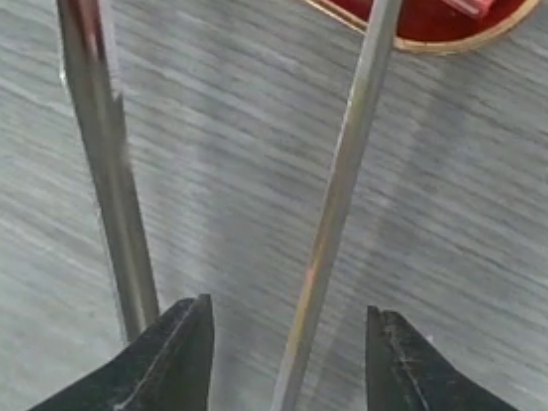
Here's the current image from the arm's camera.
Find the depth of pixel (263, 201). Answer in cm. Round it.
Approximately 21 cm.
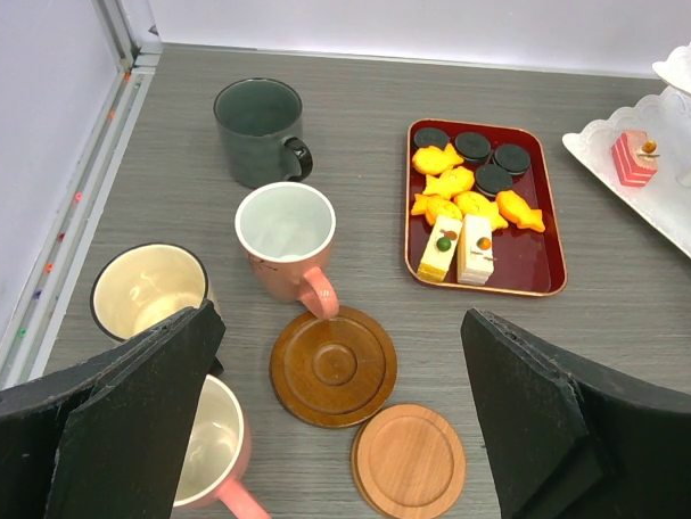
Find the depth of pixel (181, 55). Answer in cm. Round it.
Approximately 63 cm.
